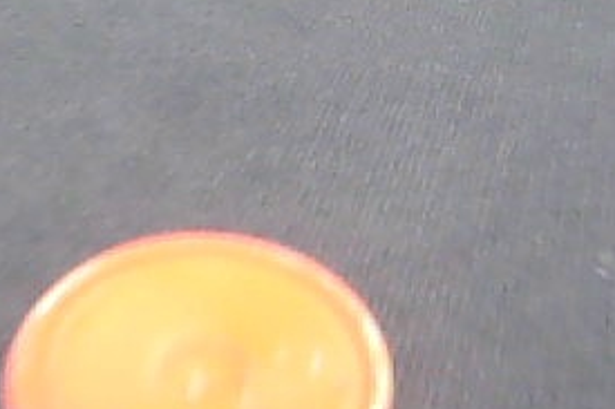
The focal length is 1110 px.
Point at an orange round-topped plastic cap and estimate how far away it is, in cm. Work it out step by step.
Position in the image: (197, 385)
Edges: (3, 388), (390, 388)
Span in the image = 390 − 3 = 387 px
True span ≈ 4.3 cm
Depth = focal length × true span ÷ span in the image = 1110 × 4.3 ÷ 387 = 12.3 cm
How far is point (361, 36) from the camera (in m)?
0.32
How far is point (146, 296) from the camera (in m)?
0.14
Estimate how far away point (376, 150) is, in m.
0.28
